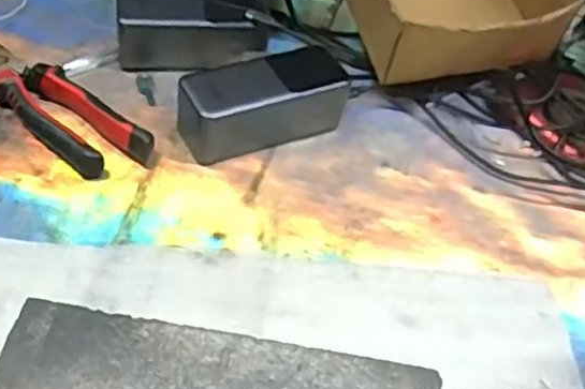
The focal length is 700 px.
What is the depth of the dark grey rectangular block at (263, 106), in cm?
55.7
